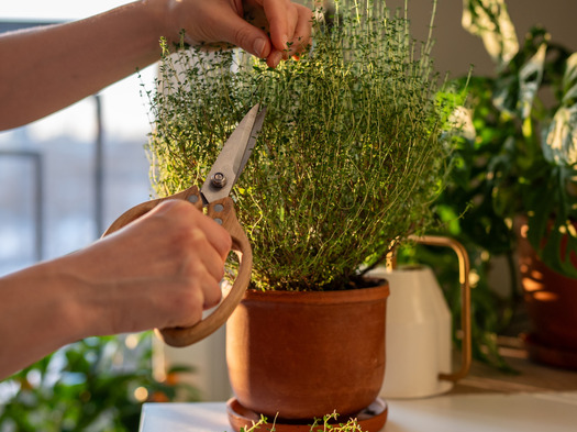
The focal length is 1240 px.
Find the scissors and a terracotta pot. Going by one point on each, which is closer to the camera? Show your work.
Scissors: pixel (221, 217), depth ≈ 92.2 cm
Terracotta pot: pixel (308, 351), depth ≈ 101.8 cm
Compare the depths: 92.2 < 101.8
Closer to the camera: scissors
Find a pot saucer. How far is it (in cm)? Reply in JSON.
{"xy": [302, 427], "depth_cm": 102.1}
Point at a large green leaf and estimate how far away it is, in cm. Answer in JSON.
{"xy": [568, 178], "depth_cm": 126.9}
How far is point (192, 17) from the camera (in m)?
1.009
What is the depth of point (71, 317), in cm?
81.0
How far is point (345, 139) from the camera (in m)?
0.988
